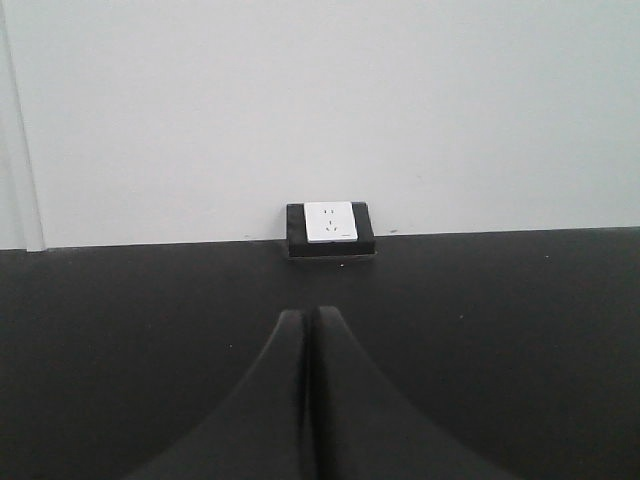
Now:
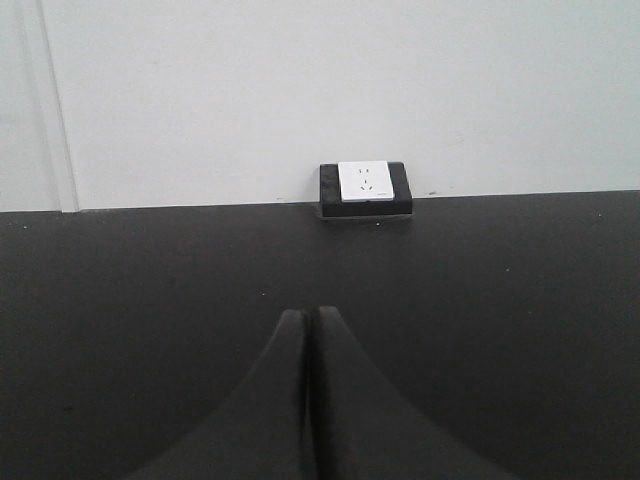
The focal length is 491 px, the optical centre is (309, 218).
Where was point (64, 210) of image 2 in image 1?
[30, 249]
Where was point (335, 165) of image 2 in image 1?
[301, 205]
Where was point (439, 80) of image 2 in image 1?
[399, 126]
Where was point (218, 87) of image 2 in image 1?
[187, 130]
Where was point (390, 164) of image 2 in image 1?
[354, 204]
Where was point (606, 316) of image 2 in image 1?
[548, 364]
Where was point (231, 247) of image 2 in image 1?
[199, 291]
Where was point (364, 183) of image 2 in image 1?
[329, 224]
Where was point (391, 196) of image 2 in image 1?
[355, 237]
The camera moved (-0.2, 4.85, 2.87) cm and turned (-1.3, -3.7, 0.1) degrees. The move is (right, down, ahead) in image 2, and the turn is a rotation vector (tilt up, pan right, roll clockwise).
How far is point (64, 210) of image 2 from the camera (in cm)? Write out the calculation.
Match in image 1: (30, 249)
Lens distortion: small
Without the rotation = (30, 249) rotated by (1.3, 3.7, -0.1) degrees = (71, 237)
Disparity in y = 237 − 210 = 27 px
Pixels from centre = 237 − 218 = 19 px
Depth = (focal length × move down − pixels from centre × move ahead) ÷ disparity = (491 × 4.85 − 19 × 2.87) ÷ 27 = (2381.35 − 54.53) ÷ 27 = 2326.82 ÷ 27 = 86.2 cm
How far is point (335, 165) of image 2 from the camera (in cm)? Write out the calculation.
Match in image 1: (301, 205)
Lens distortion: small
Without the rotation = (301, 205) rotated by (1.3, 3.7, -0.1) degrees = (333, 194)
Disparity in y = 194 − 165 = 29 px
Pixels from centre = 194 − 218 = -24 px
Depth = (focal length × move down − pixels from centre × move ahead) ÷ disparity = (491 × 4.85 − (-24) × 2.87) ÷ 29 = (2381.35 − (-68.88)) ÷ 29 = 2450.23 ÷ 29 = 84.5 cm
